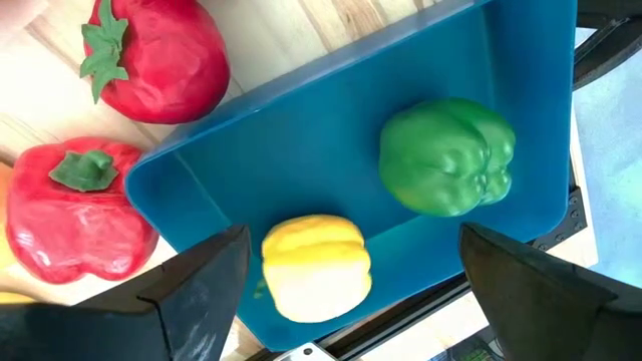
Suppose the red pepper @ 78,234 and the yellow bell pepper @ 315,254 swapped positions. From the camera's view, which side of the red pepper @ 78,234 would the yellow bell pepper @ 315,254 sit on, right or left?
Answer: Left
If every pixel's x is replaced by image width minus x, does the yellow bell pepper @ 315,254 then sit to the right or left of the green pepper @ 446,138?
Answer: Right
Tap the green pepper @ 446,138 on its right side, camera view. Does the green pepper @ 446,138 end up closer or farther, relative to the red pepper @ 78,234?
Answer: Closer
